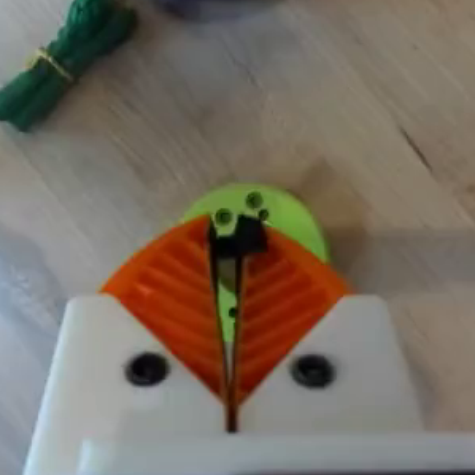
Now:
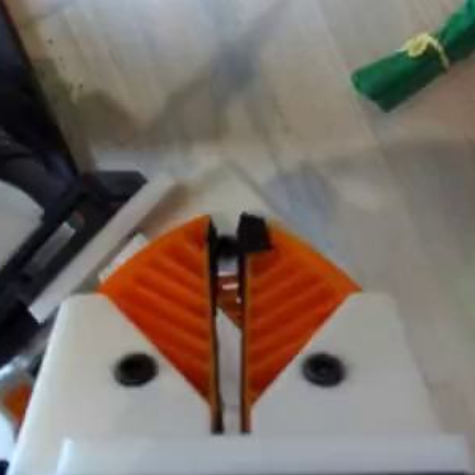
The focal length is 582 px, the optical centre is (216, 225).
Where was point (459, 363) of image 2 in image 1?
hidden
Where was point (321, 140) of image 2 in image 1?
out of view
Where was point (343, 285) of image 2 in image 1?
on the gripper
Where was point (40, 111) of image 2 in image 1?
out of view
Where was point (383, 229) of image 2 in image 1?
[59, 249]
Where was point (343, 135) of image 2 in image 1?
out of view
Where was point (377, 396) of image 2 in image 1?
on the gripper
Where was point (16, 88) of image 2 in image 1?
out of view
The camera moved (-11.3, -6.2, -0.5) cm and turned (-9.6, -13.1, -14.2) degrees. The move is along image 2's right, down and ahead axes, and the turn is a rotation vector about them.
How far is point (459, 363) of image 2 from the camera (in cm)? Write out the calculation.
In image 1: hidden, so can't triangulate
Depth: about 36.4 cm
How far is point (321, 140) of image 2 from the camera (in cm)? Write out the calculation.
In image 1: out of view, so can't triangulate
Depth: about 37.5 cm
